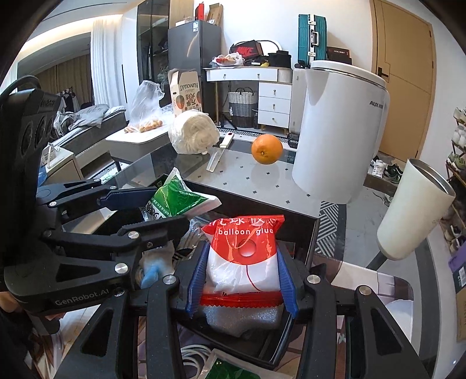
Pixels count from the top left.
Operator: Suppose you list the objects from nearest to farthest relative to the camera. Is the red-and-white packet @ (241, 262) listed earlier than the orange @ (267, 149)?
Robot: yes
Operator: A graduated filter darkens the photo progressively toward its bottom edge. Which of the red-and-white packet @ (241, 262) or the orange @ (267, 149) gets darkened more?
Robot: the red-and-white packet
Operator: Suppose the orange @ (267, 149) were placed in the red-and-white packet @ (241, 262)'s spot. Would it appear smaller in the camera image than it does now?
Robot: no
